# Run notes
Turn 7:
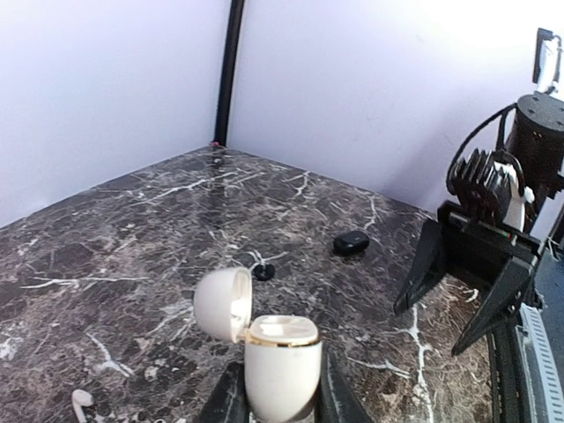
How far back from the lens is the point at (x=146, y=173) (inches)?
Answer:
23.7 in
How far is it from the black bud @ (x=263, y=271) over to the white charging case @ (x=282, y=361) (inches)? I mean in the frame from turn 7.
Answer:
12.2 in
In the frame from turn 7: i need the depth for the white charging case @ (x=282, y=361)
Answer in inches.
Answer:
2.8 in
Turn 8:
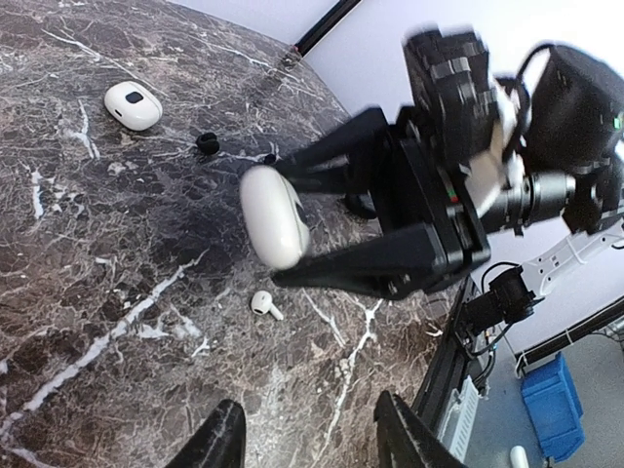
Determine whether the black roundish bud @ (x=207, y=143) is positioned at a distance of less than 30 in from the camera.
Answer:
yes
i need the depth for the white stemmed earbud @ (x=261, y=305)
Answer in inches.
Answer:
9.8 in
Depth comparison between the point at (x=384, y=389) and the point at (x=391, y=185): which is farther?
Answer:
the point at (x=384, y=389)
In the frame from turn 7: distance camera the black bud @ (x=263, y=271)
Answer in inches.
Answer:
14.9 in
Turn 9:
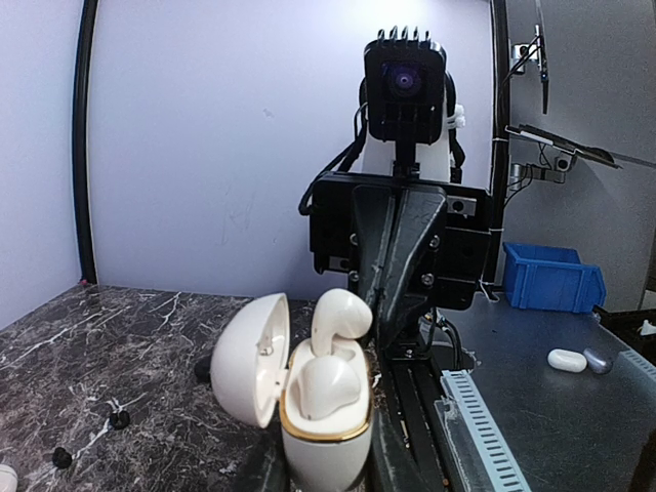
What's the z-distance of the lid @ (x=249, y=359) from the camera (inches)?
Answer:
3.1 in
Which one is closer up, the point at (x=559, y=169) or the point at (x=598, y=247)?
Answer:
the point at (x=559, y=169)
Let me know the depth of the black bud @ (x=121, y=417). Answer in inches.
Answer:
13.0 in
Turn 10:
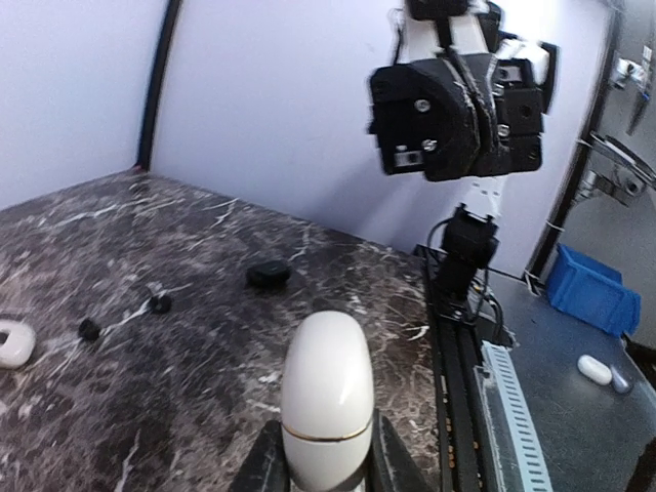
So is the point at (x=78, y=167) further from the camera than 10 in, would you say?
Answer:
yes
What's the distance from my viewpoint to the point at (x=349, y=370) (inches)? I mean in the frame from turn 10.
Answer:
3.1 in
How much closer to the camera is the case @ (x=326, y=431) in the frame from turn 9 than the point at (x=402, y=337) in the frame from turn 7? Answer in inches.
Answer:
9.4 in
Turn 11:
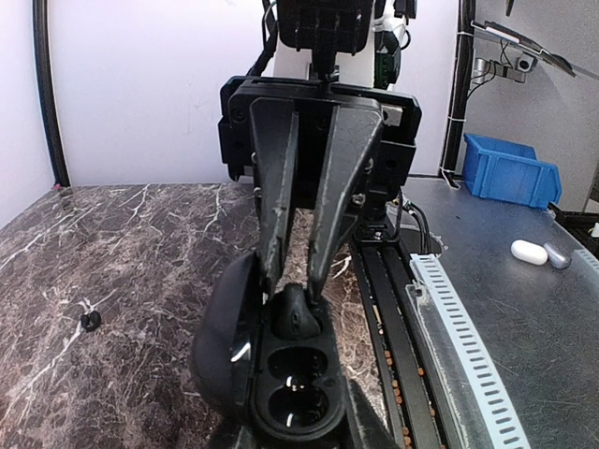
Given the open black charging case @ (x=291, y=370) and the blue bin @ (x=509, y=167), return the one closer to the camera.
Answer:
the open black charging case
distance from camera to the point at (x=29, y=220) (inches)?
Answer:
20.6 in
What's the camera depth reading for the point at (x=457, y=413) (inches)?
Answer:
8.8 in
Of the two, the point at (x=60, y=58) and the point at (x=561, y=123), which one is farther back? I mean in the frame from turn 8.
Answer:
the point at (x=60, y=58)
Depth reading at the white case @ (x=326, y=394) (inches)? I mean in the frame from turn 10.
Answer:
2.9 in
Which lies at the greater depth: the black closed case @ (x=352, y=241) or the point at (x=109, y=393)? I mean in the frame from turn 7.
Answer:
the black closed case @ (x=352, y=241)
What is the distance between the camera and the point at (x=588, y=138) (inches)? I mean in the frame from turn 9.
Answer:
31.7 in
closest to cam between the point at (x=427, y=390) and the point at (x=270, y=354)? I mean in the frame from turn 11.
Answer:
the point at (x=270, y=354)
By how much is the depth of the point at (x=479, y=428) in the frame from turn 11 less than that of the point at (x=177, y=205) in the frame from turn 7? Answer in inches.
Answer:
11.6 in
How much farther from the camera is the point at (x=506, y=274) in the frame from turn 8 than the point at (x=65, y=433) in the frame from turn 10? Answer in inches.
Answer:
11.9 in
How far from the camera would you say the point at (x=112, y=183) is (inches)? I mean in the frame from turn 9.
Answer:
30.3 in
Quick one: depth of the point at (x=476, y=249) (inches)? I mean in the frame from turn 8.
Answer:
5.7 in
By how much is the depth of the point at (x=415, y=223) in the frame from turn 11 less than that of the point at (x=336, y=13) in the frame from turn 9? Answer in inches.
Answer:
5.0 in
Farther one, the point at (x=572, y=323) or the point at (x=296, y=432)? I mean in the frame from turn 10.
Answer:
the point at (x=572, y=323)
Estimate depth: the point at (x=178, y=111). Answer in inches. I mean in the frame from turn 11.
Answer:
26.4 in
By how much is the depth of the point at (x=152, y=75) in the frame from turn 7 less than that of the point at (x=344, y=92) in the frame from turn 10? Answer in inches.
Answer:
4.4 in
